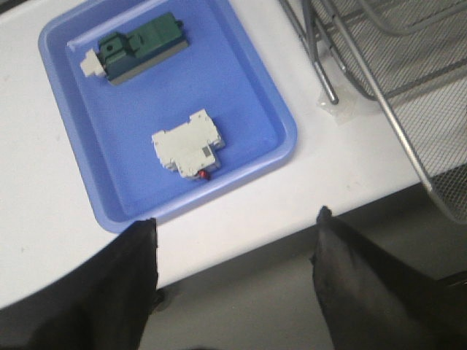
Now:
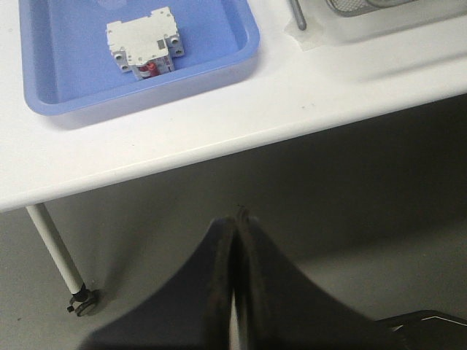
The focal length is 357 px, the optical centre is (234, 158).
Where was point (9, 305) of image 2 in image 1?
hidden
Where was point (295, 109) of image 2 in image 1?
[339, 189]
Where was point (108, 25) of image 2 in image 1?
[153, 136]
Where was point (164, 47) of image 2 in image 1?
[210, 153]
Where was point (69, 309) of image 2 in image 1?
hidden
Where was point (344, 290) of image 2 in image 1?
hidden
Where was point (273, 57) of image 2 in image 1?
[311, 135]
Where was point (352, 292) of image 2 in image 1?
hidden
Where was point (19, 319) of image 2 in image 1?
hidden
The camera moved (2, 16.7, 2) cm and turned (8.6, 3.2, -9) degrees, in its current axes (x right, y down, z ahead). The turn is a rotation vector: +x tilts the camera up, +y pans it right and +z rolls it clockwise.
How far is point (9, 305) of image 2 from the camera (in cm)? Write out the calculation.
Match in image 1: hidden, so can't triangulate
Depth by eye ≈ 111.7 cm
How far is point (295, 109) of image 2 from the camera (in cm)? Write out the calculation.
Match in image 1: (339, 189)
Lens distortion: small
Without the rotation = (339, 189) rotated by (-8.6, -3.2, 9) degrees = (310, 258)
Shift in y = 258 − 109 = 149 px
Pixels from centre = 258 − 158 = 100 px
Depth = (focal length × move down − pixels from centre × move ahead) / shift = (357 × 16.7 − 100 × 2) / 149 = (5961.9 − 200) / 149 = 5761.9 / 149 = 38.7 cm
